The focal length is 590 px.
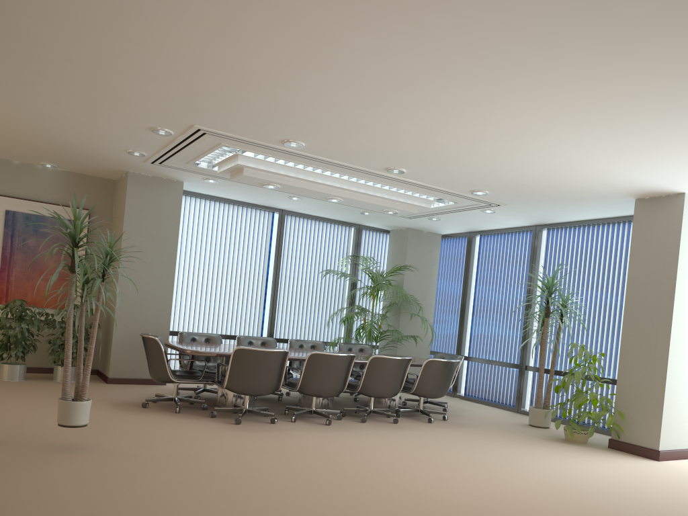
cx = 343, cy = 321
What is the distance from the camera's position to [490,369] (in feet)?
34.0

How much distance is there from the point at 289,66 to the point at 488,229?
22.1 feet

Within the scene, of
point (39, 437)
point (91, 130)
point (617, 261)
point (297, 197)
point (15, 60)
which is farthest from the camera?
point (297, 197)

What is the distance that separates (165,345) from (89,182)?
3416 millimetres

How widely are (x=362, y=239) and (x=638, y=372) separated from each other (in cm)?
582

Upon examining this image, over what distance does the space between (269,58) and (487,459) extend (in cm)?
414

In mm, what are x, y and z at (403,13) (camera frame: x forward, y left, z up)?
(3389, -340, 1761)

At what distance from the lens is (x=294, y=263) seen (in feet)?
35.2

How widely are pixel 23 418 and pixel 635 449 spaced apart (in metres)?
6.64

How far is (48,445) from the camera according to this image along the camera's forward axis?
4.84 metres

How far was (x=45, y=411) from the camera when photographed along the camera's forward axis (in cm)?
614

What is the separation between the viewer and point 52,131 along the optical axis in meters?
6.69

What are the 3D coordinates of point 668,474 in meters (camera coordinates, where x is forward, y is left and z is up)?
(6.02, -3.30, -1.56)

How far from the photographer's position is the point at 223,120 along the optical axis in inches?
224

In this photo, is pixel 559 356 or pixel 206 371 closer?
pixel 206 371

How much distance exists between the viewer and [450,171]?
22.1 feet

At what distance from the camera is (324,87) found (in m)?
4.62

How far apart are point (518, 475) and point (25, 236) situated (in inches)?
293

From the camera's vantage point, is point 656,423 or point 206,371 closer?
point 656,423

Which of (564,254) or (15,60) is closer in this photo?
(15,60)

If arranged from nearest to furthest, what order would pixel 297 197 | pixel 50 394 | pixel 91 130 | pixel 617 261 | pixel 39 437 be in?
pixel 39 437 → pixel 91 130 → pixel 50 394 → pixel 617 261 → pixel 297 197

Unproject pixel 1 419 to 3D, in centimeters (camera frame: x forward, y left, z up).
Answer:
(558, 323, -93)

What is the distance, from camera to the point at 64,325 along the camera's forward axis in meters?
8.20
